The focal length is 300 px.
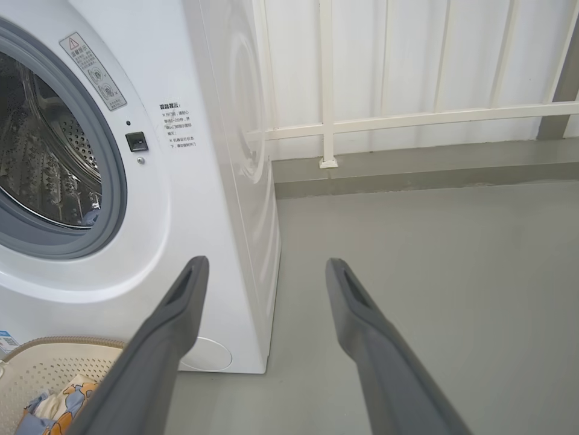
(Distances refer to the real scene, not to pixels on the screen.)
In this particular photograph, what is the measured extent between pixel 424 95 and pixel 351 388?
0.944 meters

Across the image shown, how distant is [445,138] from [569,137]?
0.446m

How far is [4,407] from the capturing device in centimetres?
42.9

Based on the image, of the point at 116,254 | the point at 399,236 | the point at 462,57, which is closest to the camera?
the point at 116,254

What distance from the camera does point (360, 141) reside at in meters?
1.204

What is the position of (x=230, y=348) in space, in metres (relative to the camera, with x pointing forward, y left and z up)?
(0.488, 0.098, -0.221)

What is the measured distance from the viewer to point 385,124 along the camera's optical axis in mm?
1055

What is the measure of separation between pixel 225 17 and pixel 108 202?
0.271 m

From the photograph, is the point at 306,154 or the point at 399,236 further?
the point at 306,154

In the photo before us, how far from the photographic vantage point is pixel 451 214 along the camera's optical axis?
920mm

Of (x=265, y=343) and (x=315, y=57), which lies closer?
(x=265, y=343)

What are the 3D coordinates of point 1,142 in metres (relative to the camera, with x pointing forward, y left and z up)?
(0.483, 0.535, 0.141)

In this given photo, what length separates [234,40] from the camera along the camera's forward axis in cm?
38.7

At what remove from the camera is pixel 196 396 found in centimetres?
51.5

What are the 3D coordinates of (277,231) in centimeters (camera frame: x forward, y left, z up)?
(78.1, 3.1, -3.7)

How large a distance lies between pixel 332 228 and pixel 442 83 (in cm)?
61.2

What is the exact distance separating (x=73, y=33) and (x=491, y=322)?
30.83 inches

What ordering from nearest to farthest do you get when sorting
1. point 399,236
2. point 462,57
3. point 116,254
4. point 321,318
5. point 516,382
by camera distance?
point 116,254 → point 516,382 → point 321,318 → point 399,236 → point 462,57

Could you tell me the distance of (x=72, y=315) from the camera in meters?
0.464

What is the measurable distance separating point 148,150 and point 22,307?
406 millimetres

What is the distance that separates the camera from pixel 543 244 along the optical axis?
2.515 ft

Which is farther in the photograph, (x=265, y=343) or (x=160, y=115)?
(x=265, y=343)

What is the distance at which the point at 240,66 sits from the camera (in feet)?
1.377
